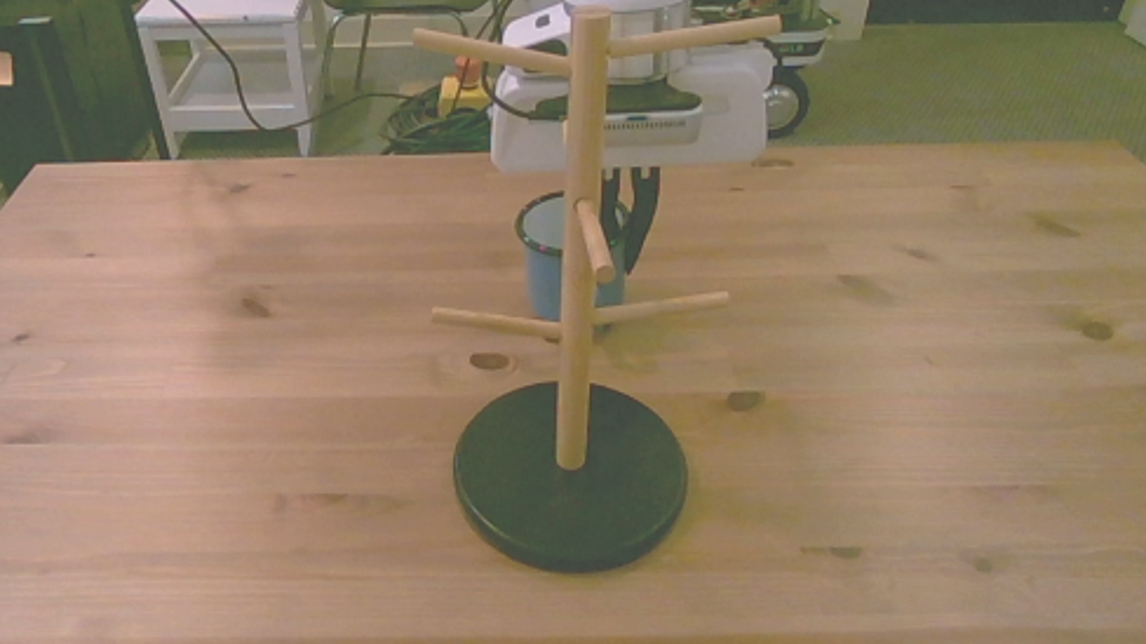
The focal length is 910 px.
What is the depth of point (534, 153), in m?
0.663
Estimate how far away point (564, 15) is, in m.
0.616
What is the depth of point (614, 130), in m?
0.649
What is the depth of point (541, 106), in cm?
64.7
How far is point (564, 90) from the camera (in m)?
0.626
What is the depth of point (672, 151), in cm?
65.3
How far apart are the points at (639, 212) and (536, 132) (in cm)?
10.5
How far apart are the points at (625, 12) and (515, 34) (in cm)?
8.8
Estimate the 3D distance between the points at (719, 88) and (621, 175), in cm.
9.4
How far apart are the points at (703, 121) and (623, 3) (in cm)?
11.4
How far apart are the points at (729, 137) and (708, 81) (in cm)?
4.6
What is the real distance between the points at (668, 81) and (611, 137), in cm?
5.6
